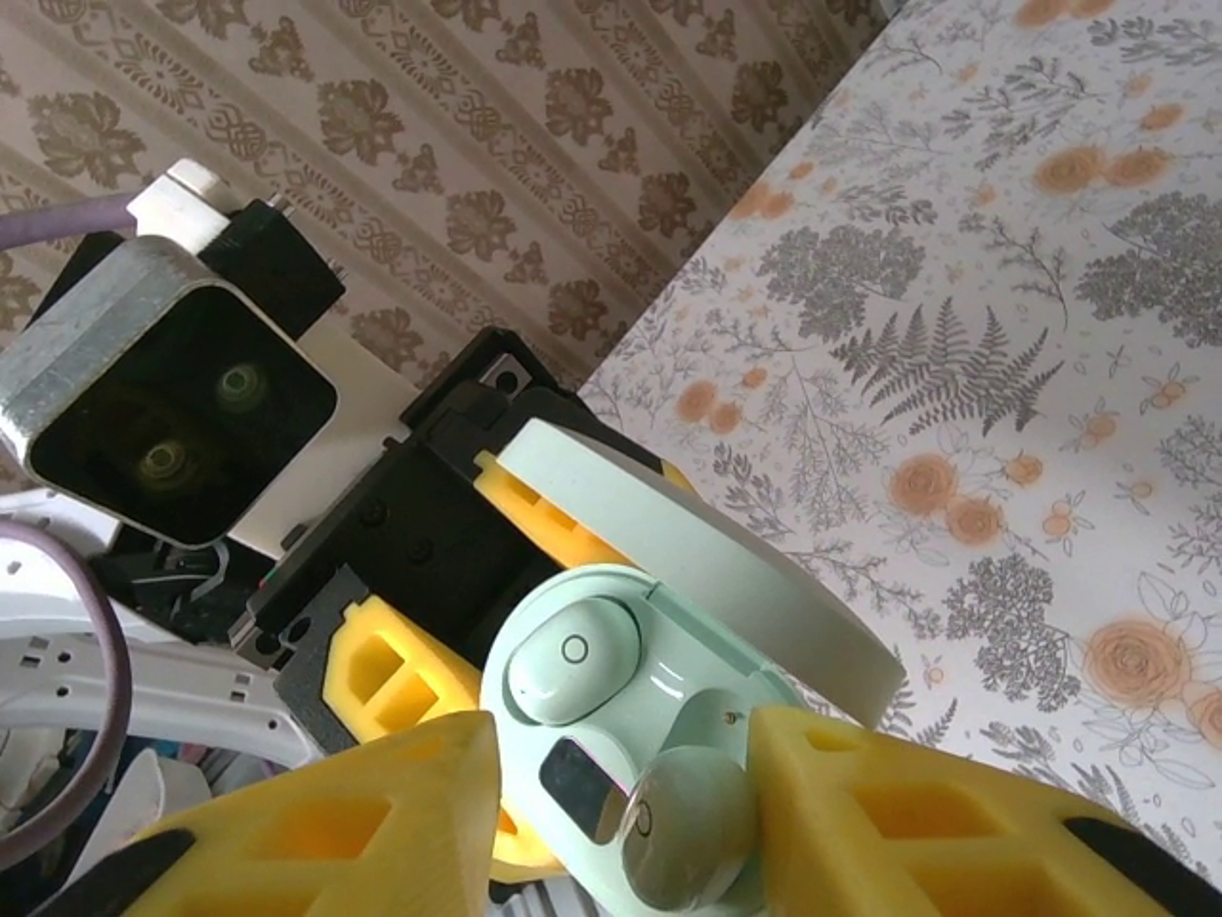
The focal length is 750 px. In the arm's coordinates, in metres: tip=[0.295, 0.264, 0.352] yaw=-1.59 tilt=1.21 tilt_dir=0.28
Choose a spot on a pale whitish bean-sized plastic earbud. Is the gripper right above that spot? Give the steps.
Pale whitish bean-sized plastic earbud: pixel (579, 660)
Where the gripper would land: (676, 762)
Error right in the picture ≈ -0.010 m
Error up in the picture ≈ 0.014 m
Picture right, in the arm's axes = (cos(yaw), sin(yaw)) = (cos(-1.59), sin(-1.59)) = (-0.019, -1.000)
Picture up, in the arm's axes = (-sin(yaw), cos(yaw)) = (1.000, -0.019)
Move = error right × picture right + error up × picture up = -0.010 × (-0.019, -1.000) + 0.014 × (1.000, -0.019) = (0.014, 0.010) m
Goal = tip + move = (0.295, 0.264) + (0.014, 0.010) = (0.309, 0.274) m
Length of the move = √(0.014² + 0.010²) = 0.017 m
Lined up (within 0.02 m)? 0.017 < 0.02, so yes
